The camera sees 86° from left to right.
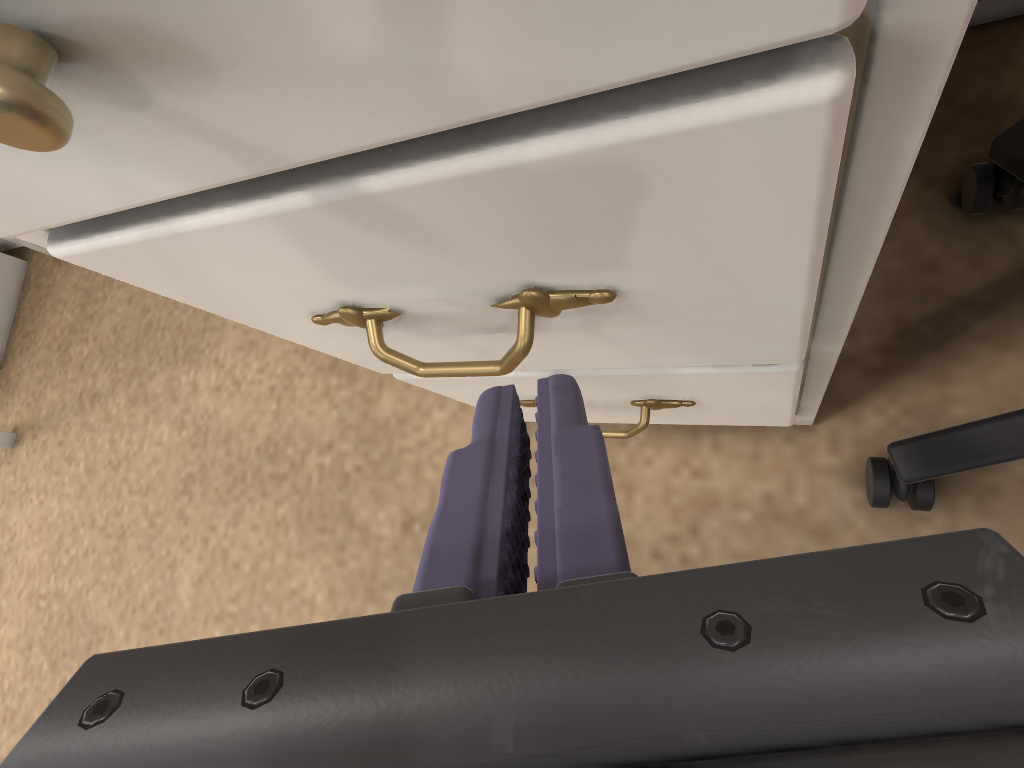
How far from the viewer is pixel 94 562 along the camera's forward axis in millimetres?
1126

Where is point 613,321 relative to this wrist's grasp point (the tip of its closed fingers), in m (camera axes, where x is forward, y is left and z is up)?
(0.123, -0.045, 0.039)

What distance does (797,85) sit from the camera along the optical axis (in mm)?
118

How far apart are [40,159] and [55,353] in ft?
5.091

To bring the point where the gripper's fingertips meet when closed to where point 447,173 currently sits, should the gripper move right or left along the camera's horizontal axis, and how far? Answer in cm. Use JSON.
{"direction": "left", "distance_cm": 2.5}

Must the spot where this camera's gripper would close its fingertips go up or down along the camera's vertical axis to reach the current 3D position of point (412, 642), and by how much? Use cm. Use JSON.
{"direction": "down", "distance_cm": 2.2}

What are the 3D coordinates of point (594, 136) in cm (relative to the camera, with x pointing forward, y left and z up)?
(13.9, -2.1, 6.2)

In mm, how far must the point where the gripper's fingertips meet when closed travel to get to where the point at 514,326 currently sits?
150

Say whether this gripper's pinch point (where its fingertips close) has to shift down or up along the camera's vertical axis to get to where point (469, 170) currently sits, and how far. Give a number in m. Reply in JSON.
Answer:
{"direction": "up", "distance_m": 0.068}

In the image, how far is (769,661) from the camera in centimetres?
5.1

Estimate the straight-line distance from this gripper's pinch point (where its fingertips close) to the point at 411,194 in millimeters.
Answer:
78

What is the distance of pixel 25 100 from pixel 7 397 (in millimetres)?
1780

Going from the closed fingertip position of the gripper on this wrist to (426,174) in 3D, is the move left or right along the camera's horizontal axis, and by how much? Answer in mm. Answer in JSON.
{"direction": "left", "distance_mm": 31}

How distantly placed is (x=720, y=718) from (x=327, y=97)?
0.141 metres

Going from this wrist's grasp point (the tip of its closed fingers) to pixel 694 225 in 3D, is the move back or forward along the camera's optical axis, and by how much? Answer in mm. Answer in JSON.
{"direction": "forward", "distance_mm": 23}

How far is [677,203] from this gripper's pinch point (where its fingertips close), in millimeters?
76

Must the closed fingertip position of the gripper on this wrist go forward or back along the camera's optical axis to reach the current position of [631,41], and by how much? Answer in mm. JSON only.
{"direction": "back", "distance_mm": 45}

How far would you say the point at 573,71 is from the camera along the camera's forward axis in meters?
0.116

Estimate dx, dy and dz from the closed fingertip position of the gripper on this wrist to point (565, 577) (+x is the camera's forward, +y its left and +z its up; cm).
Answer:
(-7.1, -0.2, -2.1)

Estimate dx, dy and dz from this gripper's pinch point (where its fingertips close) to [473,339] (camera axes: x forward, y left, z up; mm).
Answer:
(177, 29, 34)
